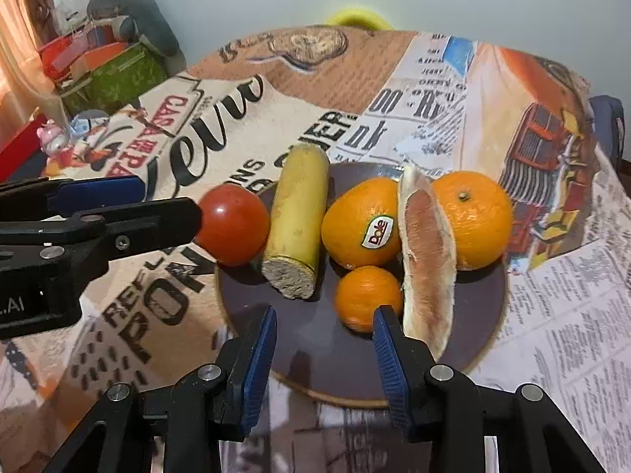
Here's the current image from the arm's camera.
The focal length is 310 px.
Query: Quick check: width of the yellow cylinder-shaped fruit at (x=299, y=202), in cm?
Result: About 3.1 cm.
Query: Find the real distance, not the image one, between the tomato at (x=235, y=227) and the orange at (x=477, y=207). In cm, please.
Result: About 14.1 cm.
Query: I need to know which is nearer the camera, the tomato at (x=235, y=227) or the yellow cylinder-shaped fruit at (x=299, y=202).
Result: The tomato.
